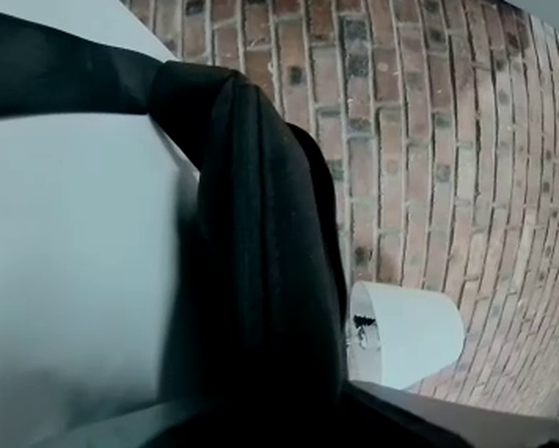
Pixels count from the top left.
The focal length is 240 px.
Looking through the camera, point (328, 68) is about 16.3 inches away.
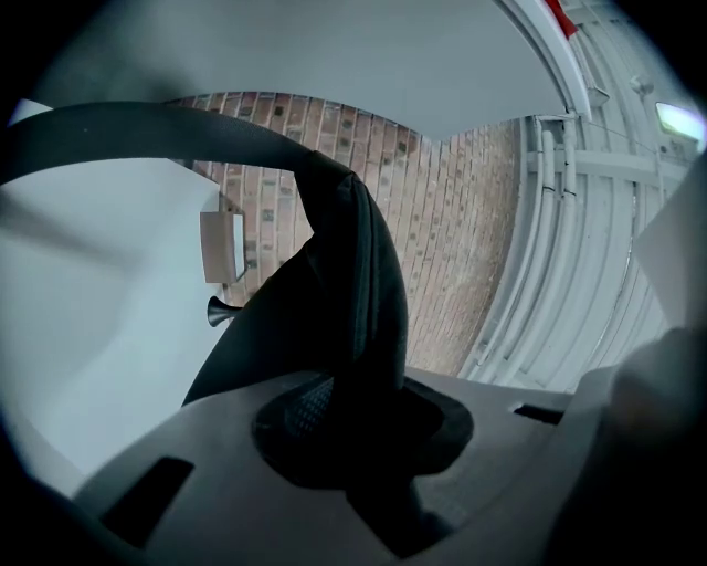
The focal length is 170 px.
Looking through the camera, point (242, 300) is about 22.2 inches away.
